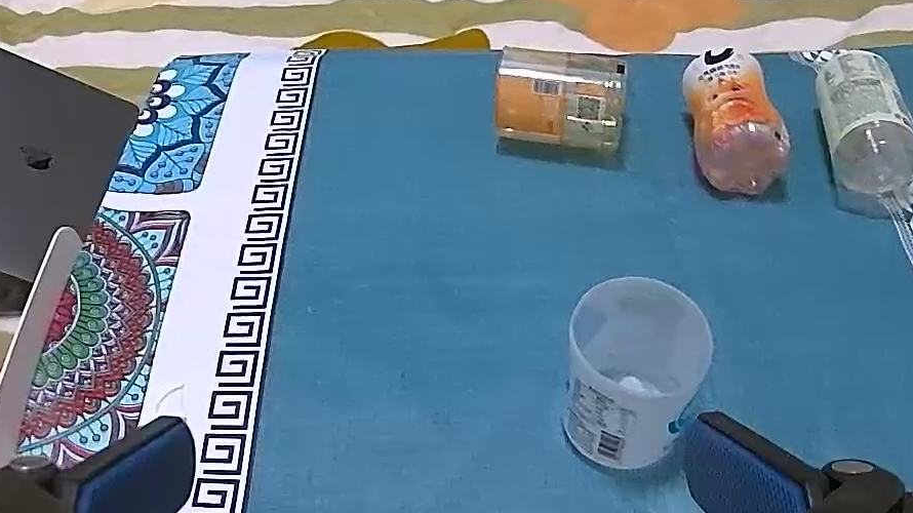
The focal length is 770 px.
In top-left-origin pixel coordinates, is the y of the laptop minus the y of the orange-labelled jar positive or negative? positive
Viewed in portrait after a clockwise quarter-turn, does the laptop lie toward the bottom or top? top
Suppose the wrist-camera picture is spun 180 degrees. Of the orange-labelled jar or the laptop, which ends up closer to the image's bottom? the orange-labelled jar
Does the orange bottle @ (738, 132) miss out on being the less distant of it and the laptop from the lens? no
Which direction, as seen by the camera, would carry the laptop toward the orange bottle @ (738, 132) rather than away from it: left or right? right
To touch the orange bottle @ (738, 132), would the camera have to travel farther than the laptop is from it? no
